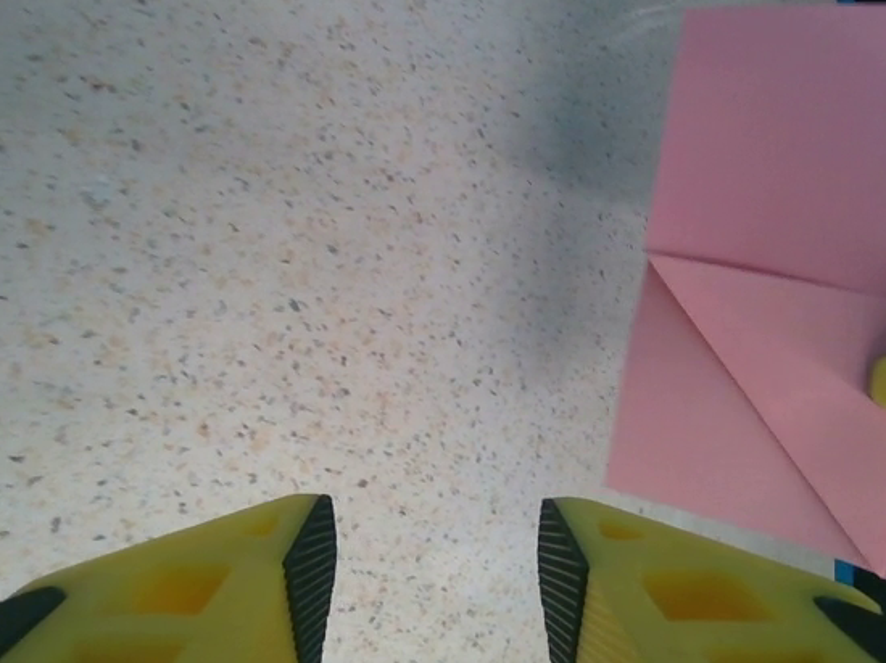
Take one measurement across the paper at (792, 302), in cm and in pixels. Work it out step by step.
Physical span ~ 18.4 cm
Endpoints: (755, 528), (841, 7)
Span in pixels = sqrt((841 - 755)**2 + (528 - 7)**2) = 528 px
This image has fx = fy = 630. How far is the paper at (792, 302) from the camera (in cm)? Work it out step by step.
Depth = focal length * physical span / span in pixels = 630 * 18.4 / 528 = 22.0 cm
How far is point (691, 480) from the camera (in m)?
0.234
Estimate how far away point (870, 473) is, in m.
0.206
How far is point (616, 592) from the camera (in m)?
0.062
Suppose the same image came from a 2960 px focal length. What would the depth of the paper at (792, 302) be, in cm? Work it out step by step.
Depth = focal length * physical span / span in pixels = 2960 * 18.4 / 528 = 103.2 cm
